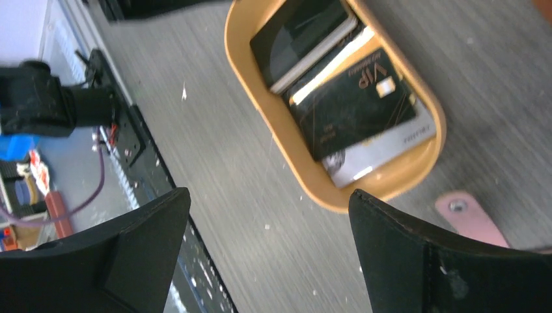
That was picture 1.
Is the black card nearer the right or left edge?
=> right
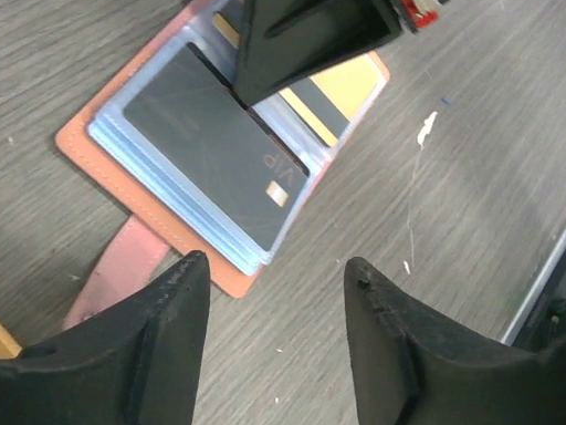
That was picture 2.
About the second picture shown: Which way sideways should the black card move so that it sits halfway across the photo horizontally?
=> right
